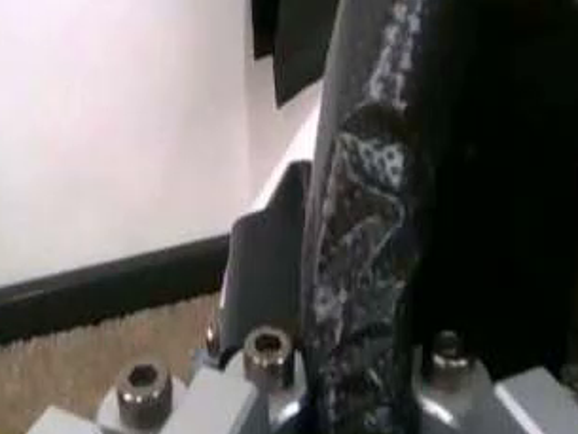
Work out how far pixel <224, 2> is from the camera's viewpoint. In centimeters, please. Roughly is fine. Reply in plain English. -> Pixel <224, 2> is at a depth of 40 cm.
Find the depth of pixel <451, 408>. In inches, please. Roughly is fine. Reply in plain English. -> Measured from the camera, pixel <451, 408> is 4 in away.
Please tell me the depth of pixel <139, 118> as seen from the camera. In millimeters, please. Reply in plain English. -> The depth of pixel <139, 118> is 428 mm.
